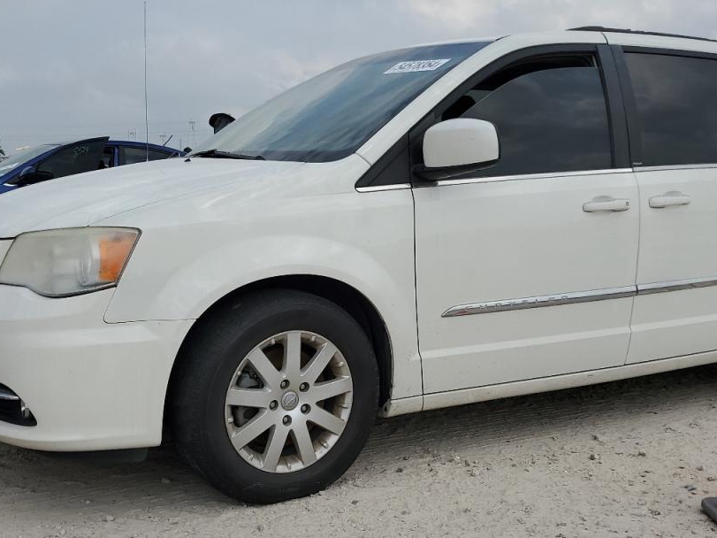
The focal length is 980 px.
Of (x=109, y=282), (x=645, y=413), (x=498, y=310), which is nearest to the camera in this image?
(x=109, y=282)

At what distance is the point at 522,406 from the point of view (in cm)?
527

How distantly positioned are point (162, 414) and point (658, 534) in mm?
1850

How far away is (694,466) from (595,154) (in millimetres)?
1465

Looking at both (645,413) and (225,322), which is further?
(645,413)

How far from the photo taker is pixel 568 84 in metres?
4.49

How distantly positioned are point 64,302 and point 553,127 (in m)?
2.24

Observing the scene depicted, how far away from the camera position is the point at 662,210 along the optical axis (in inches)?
181

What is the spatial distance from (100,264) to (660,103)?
2818 millimetres

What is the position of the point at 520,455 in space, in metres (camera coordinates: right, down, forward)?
(0.74, 0.85, 4.44)

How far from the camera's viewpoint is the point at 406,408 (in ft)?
13.3

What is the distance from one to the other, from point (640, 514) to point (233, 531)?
1540 mm

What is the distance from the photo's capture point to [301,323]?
3692 mm

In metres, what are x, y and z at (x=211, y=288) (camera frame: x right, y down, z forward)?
(-0.53, 0.07, 3.54)

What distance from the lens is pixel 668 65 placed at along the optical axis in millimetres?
4878

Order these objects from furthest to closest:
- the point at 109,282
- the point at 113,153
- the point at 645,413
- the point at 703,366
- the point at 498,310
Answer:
the point at 113,153
the point at 703,366
the point at 645,413
the point at 498,310
the point at 109,282

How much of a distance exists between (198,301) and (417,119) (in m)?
1.19

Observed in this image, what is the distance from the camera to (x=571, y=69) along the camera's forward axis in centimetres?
453

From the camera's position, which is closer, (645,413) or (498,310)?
(498,310)

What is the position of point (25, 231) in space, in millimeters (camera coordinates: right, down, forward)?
(-1196, -134, 3563)

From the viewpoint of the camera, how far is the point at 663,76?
483 cm

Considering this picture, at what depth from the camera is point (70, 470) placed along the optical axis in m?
4.22
